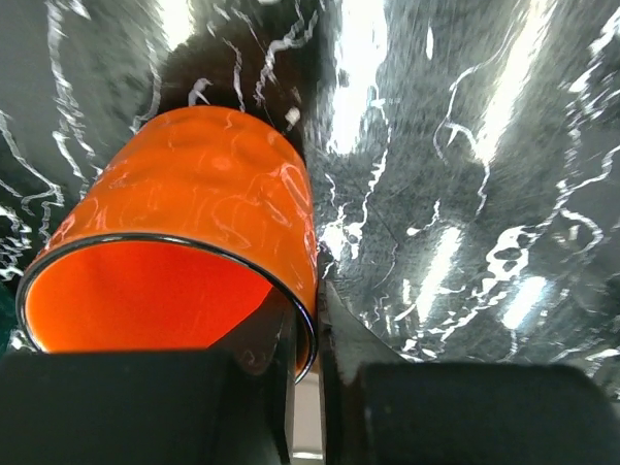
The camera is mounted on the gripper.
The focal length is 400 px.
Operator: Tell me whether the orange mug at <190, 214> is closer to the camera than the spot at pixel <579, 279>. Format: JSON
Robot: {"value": true}
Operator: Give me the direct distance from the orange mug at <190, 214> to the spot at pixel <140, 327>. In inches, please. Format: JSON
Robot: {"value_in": 2.3}
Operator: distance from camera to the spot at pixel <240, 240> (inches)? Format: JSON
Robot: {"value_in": 3.9}
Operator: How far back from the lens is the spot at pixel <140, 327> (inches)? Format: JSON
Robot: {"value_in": 5.3}
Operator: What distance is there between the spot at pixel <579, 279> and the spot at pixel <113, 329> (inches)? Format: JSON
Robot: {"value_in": 10.2}
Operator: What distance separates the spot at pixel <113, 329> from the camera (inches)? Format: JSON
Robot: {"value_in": 5.1}
